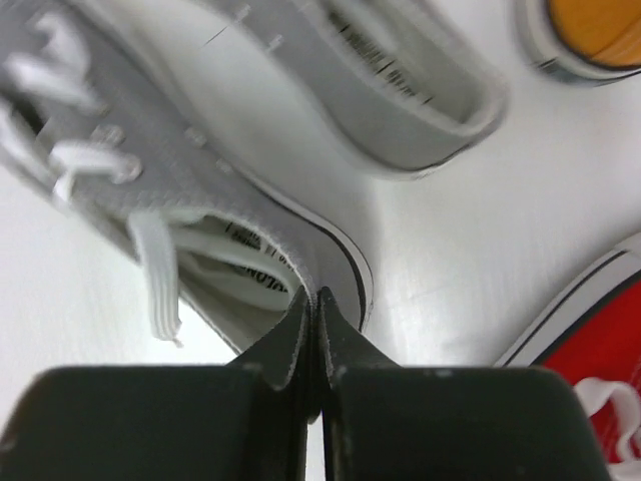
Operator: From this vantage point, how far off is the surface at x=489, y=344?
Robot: Approx. 19.4 cm
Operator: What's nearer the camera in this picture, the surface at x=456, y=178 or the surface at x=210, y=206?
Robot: The surface at x=210, y=206
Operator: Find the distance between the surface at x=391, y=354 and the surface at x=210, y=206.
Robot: Approx. 11.8 cm
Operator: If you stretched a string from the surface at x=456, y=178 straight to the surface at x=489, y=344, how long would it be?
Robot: Approx. 8.3 cm
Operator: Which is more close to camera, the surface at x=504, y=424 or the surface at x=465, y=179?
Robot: The surface at x=504, y=424
